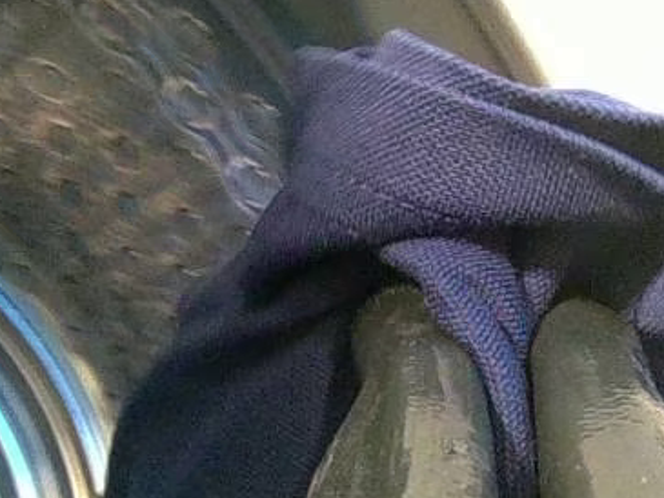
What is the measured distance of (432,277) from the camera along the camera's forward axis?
7.6cm

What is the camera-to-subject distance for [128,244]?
52.3cm

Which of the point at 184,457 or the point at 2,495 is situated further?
the point at 2,495

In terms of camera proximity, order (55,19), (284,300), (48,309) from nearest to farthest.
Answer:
(284,300) < (55,19) < (48,309)

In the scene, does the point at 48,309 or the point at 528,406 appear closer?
the point at 528,406

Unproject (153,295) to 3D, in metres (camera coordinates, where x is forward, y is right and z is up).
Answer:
(0.539, -0.124, -0.033)

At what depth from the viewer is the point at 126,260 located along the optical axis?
0.53 metres

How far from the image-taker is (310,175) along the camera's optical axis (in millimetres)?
88

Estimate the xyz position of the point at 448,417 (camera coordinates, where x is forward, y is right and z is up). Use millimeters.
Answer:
(64, 10, -15)

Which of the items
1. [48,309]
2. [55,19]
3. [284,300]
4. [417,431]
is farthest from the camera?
[48,309]

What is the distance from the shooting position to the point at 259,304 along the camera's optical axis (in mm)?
100

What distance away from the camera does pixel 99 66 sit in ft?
1.41

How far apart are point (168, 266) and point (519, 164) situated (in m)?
0.46

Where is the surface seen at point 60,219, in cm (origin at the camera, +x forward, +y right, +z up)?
(52.8, -18.3, 2.0)

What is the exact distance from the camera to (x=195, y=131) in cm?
44.0

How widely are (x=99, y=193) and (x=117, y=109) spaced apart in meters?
0.07

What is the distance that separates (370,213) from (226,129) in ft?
1.18

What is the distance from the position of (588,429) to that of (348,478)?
0.02 metres

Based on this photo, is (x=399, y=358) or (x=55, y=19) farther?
(x=55, y=19)

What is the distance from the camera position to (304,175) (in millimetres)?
90

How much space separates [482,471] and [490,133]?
0.03 meters

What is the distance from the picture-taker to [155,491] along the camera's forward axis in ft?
0.36

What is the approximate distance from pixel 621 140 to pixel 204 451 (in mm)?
69
